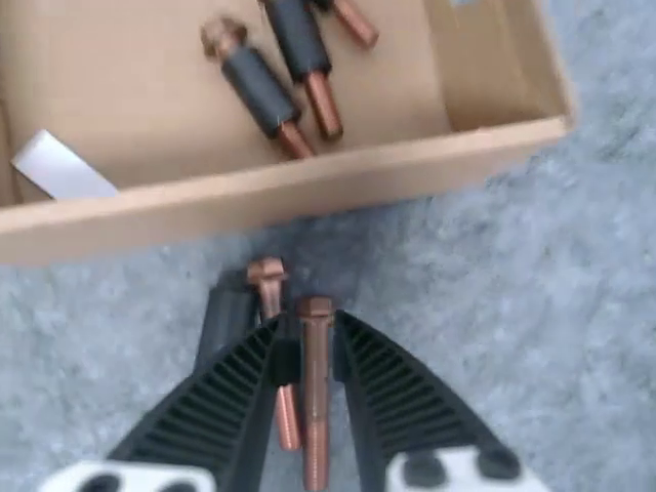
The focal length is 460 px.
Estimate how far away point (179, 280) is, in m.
0.184
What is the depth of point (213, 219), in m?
0.155
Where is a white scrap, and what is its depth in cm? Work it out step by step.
Position in the image: (62, 169)
Endpoints: (49, 195), (79, 157)
Apparent span = √((79 − 49)² + (195 − 157)²) = 48 px
Physical span ≈ 1.8 cm
Depth = focal length × physical span / apparent span = 460 × 1.8 / 48 = 17.2 cm
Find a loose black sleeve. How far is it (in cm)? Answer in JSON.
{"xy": [227, 313], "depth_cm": 16.9}
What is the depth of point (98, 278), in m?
0.181
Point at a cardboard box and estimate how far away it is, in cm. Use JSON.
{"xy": [309, 189], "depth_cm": 13.8}
